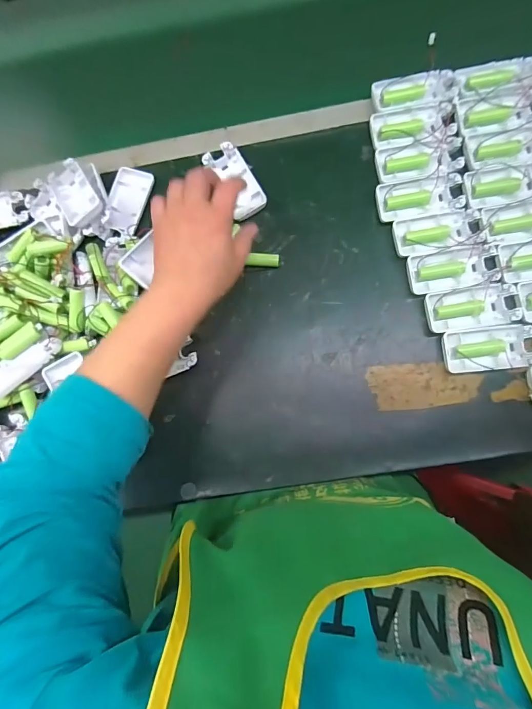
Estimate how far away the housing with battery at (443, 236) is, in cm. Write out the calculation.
Opposite edges: (393, 241), (481, 226)
Actual size ≈ 10.2 cm
Size in pixels = √((481 − 393)² + (241 − 226)²) = 89 px
Focal length ≈ 370 px
Depth = focal length × actual size / size in pixels = 370 × 10.2 / 89 = 42.4 cm
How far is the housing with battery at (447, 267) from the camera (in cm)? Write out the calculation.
Opposite edges: (408, 278), (498, 261)
Actual size ≈ 10.3 cm
Size in pixels = √((498 − 408)² + (278 − 261)²) = 92 px
Depth = focal length × actual size / size in pixels = 370 × 10.3 / 92 = 41.4 cm
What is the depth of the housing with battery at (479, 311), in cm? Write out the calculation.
Opposite edges: (426, 315), (519, 301)
Actual size ≈ 10.5 cm
Size in pixels = √((519 − 426)² + (315 − 301)²) = 94 px
Depth = focal length × actual size / size in pixels = 370 × 10.5 / 94 = 41.3 cm
